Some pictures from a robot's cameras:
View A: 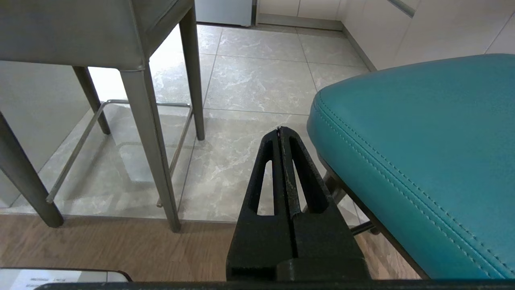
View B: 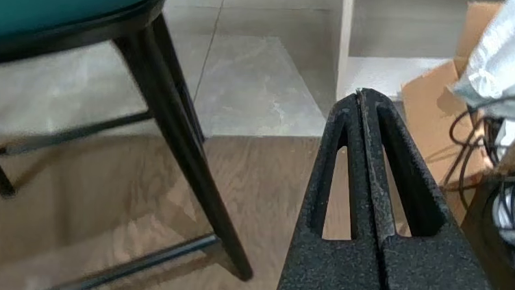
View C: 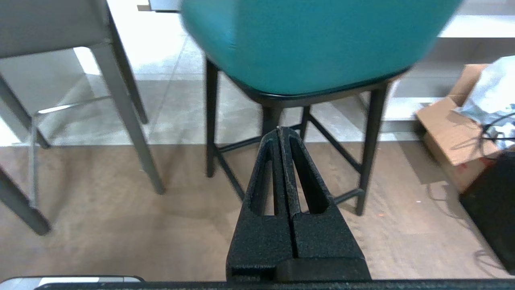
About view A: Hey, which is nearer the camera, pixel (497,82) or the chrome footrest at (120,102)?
pixel (497,82)

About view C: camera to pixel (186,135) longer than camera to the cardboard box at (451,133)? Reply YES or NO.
YES

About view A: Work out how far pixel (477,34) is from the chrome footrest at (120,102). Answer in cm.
~139.8 centimeters

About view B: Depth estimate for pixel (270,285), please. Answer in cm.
~81.3 centimeters

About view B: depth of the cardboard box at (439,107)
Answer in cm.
~83.3 centimeters

